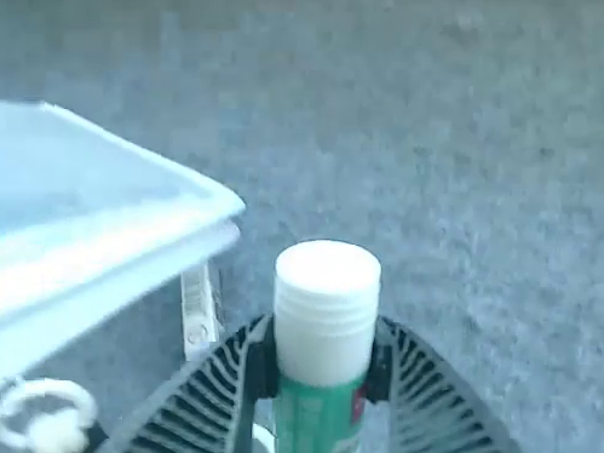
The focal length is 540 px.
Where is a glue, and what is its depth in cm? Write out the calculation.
Pixel: (312, 382)
Edges: (280, 376), (363, 381)
Size in pixels = sqrt((363 - 280)^2 + (381 - 376)^2) = 83 px
Real size: about 1.8 cm
Depth = focal length * real size / size in pixels = 540 * 1.8 / 83 = 11.7 cm
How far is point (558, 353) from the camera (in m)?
0.245
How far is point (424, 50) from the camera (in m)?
0.361
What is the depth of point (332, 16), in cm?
39.6
